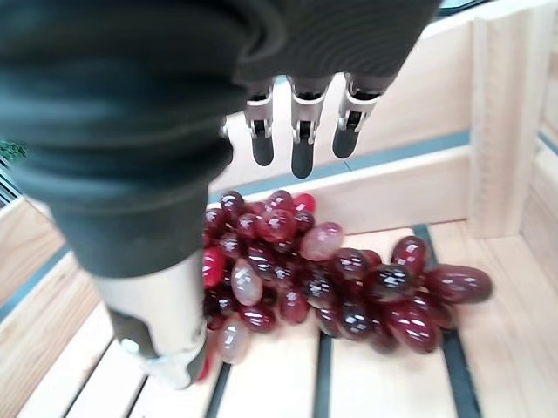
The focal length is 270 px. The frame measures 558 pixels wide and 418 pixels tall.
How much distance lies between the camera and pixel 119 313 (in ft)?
0.236

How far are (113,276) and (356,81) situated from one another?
4.17 inches

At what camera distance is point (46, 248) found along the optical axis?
0.316 meters

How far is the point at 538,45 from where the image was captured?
12.8cm

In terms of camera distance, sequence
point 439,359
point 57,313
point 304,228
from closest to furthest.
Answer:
point 439,359
point 304,228
point 57,313

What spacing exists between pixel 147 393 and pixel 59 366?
141 millimetres

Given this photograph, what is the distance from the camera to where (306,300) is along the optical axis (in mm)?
197

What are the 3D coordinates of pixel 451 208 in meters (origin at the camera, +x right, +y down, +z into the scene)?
(0.146, -0.011, 0.217)

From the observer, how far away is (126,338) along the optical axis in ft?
0.251

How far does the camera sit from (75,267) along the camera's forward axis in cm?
34.0

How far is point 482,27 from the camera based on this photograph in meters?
0.132

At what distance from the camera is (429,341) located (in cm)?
14.3

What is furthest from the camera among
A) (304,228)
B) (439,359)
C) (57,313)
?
(57,313)

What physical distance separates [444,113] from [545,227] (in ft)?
0.299

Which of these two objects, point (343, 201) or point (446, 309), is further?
point (343, 201)

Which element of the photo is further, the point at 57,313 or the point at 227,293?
the point at 57,313

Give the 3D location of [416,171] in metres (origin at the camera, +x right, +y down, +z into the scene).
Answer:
(0.111, -0.037, 0.204)

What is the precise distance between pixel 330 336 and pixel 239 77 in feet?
0.597

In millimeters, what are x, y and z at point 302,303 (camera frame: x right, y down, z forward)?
(27, 58, 198)

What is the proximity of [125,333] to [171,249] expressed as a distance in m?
0.031

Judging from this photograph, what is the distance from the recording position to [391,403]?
0.504ft

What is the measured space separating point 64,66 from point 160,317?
0.059 meters

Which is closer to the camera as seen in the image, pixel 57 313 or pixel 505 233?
pixel 505 233
